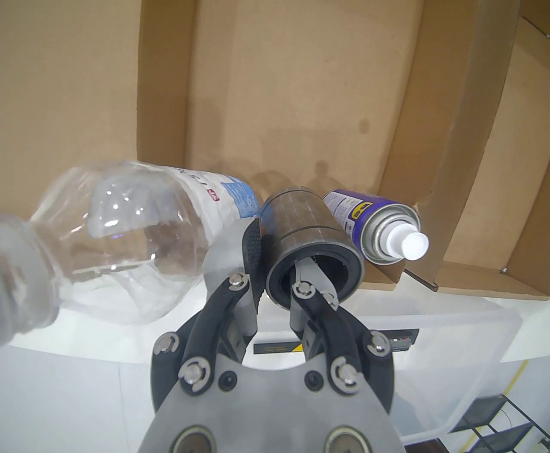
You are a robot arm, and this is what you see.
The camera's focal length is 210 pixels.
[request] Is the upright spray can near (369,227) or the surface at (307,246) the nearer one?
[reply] Closer: the surface at (307,246)
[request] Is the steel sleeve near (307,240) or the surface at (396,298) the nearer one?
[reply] Closer: the steel sleeve near (307,240)
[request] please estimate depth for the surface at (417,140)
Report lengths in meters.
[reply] Close to 0.176 meters.
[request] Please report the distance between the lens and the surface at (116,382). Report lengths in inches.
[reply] Estimated at 12.0 inches.
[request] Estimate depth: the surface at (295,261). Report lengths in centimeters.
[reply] About 10.9 centimeters from the camera.
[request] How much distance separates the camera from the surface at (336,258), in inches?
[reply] I'd say 4.7 inches.
